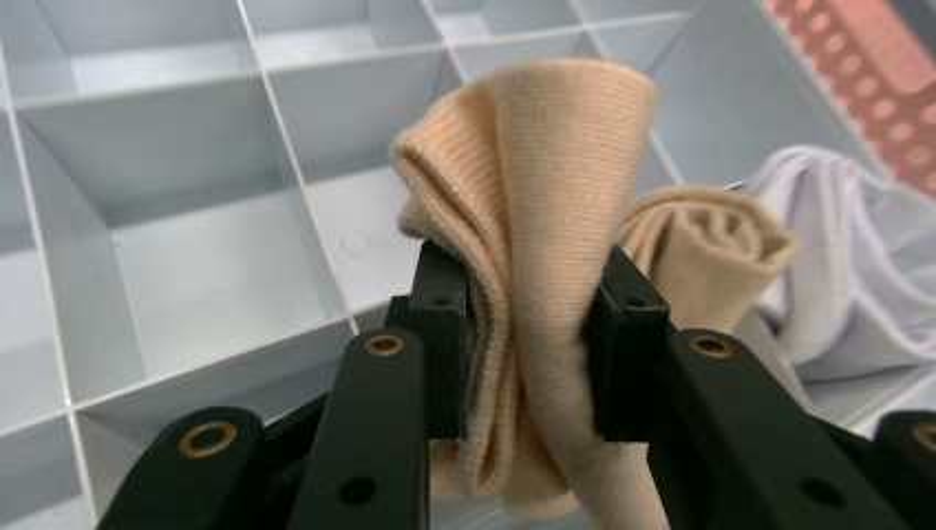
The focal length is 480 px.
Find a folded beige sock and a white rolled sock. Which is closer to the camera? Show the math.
Folded beige sock: at (530, 210), depth ≈ 8.0 cm
White rolled sock: at (839, 252), depth ≈ 14.0 cm
Compare the depths: 8.0 < 14.0
Closer to the camera: folded beige sock
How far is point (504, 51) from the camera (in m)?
0.18
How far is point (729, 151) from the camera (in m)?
0.21
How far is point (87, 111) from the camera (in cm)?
12.8
